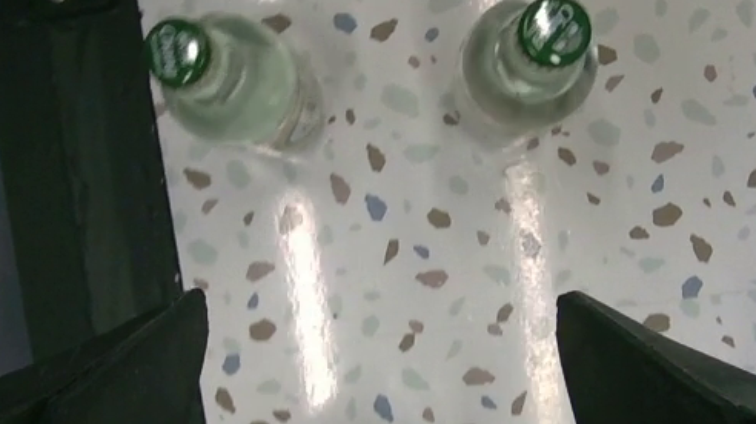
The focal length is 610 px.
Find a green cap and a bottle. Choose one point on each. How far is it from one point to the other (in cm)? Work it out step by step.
Green cap: pixel (555, 25), depth ~ 21.9 cm
Bottle: pixel (238, 86), depth ~ 26.0 cm
Gap in the image plane ~ 12.6 cm
Depth gap = 26.0 - 21.9 = 4.1 cm
Distance = sqrt(gap in the image plane**2 + depth gap**2) = sqrt(12.6**2 + 4.1**2) = 13.3 cm
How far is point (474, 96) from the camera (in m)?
0.278
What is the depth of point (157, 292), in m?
0.408
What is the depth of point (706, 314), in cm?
38.7
